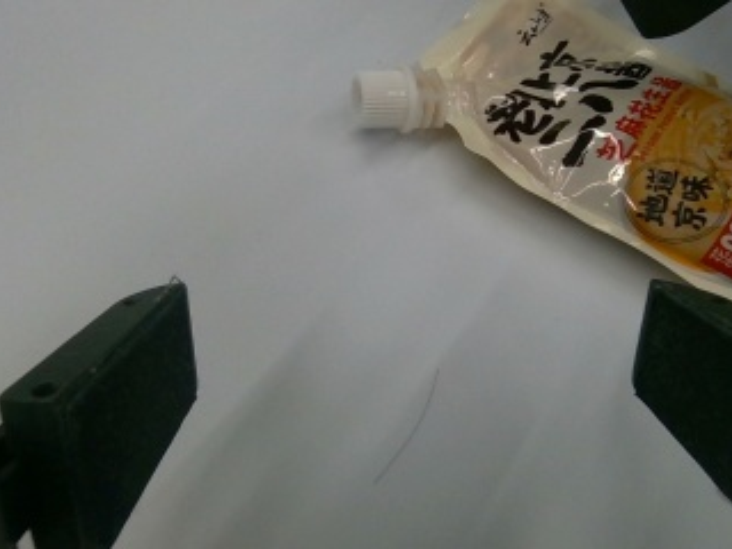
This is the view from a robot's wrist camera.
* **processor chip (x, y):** Not in frame.
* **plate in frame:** No.
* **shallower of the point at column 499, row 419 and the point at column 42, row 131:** point at column 499, row 419
